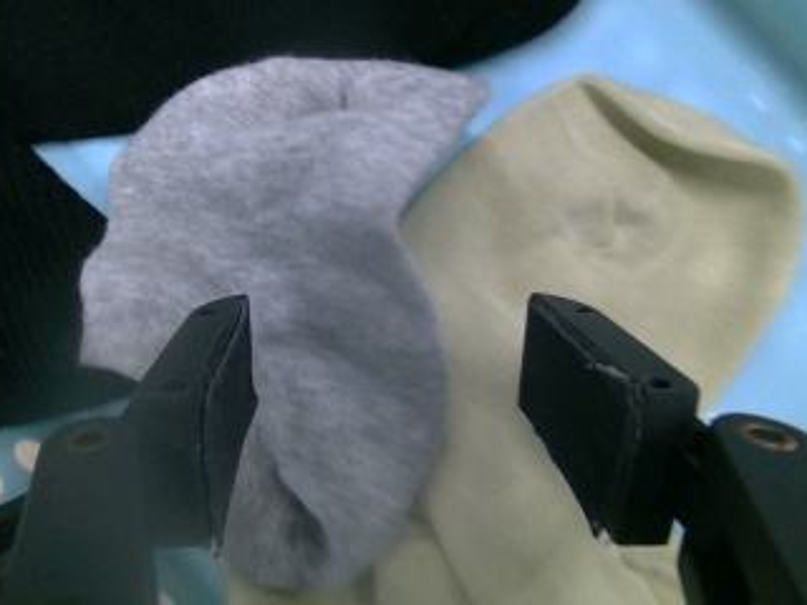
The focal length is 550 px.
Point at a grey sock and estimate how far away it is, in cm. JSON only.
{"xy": [276, 167], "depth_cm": 11.4}
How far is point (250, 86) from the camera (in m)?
0.121
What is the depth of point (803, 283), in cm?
12.6
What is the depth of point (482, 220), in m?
0.129
